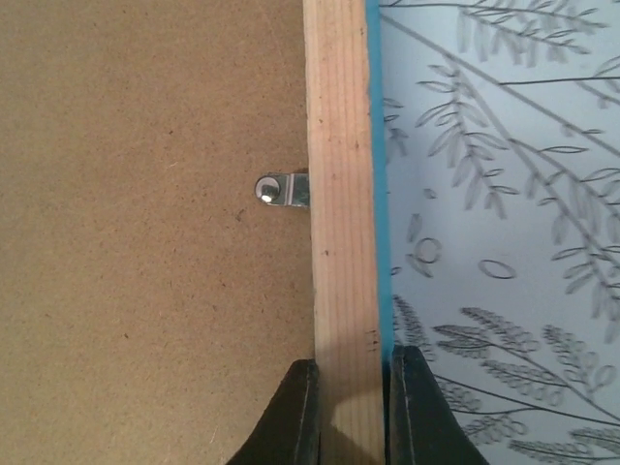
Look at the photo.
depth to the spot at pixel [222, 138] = 110 millimetres
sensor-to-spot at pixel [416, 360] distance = 81 millimetres
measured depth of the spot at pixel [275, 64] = 108 millimetres
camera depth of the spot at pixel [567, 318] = 91 millimetres
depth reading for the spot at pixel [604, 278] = 89 millimetres
